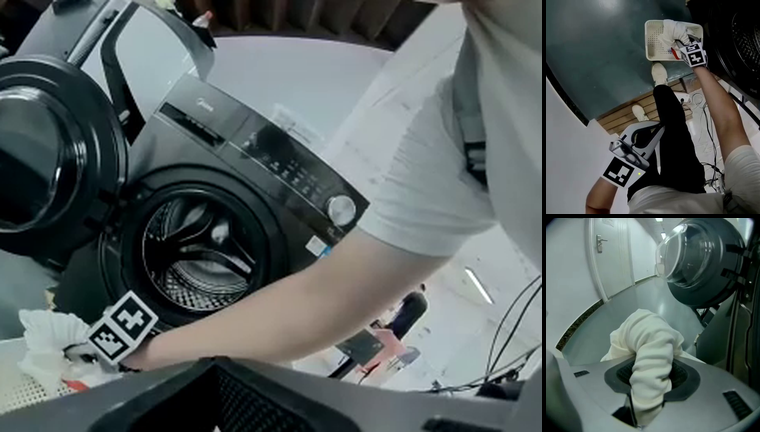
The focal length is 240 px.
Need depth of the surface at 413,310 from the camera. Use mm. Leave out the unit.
3228
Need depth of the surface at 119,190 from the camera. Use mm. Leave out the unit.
476
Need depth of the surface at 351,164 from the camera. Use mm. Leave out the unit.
4535
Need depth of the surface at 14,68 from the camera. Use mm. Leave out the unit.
261
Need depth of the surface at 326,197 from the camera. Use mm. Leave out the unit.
542
